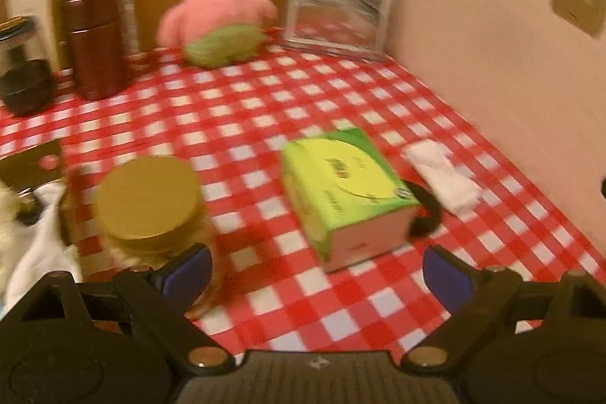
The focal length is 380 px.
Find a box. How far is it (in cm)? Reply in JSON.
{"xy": [348, 192], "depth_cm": 35.8}
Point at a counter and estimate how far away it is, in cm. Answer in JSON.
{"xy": [248, 122], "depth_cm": 56.8}
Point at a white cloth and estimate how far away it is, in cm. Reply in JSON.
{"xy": [39, 257], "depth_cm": 28.8}
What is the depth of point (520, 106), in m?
0.51
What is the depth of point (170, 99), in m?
0.60
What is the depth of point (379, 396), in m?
0.05
